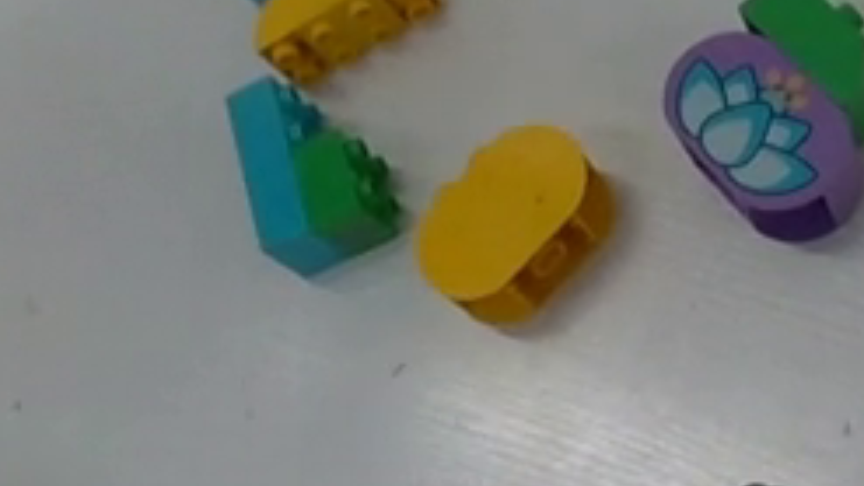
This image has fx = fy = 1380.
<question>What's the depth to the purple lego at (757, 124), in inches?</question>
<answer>Approximately 15.6in.</answer>
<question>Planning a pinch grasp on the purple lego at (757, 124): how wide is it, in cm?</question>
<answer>Approximately 3.9cm.</answer>
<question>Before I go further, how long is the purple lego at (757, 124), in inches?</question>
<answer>Approximately 2.7in.</answer>
